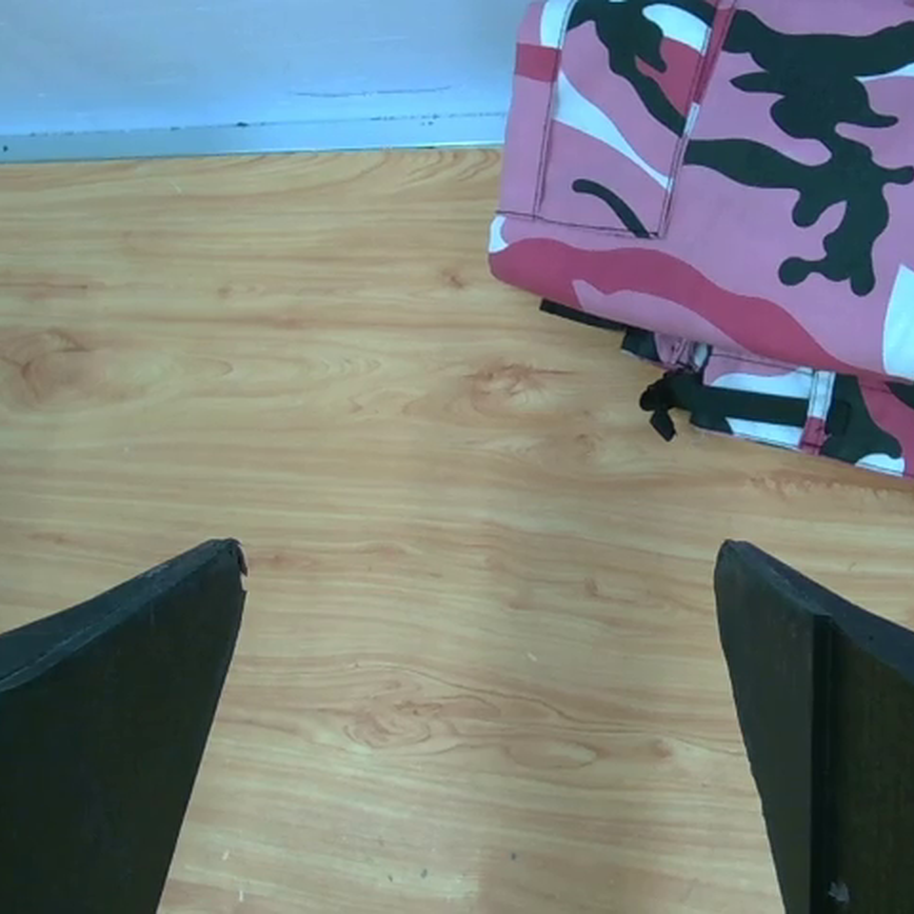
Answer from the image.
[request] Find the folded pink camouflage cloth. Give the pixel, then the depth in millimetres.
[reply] [833, 210], 360 mm
